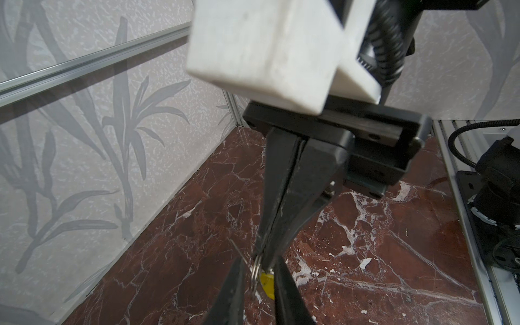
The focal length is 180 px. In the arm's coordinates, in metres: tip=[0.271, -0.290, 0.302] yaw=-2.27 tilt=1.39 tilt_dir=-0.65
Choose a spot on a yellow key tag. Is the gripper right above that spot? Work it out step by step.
Yellow key tag: at (264, 274)
Where the gripper would land: below the image
Error right in the image ≈ -0.003 m
Error up in the image ≈ 0.008 m
Image right, in the arm's axes = (cos(yaw), sin(yaw)) = (cos(-2.27), sin(-2.27)) = (-0.644, -0.765)
Image up, in the arm's axes = (-sin(yaw), cos(yaw)) = (0.765, -0.644)
Move = error right * image right + error up * image up = -0.003 * (-0.644, -0.765) + 0.008 * (0.765, -0.644) = (0.008, -0.003) m
Target = tip + move = (0.271, -0.290) + (0.008, -0.003) = (0.279, -0.293) m
Length of the move = sqrt(0.008^2 + (-0.003)^2) = 0.009 m
Lined up (within 0.02 m)? 0.009 < 0.02, so yes
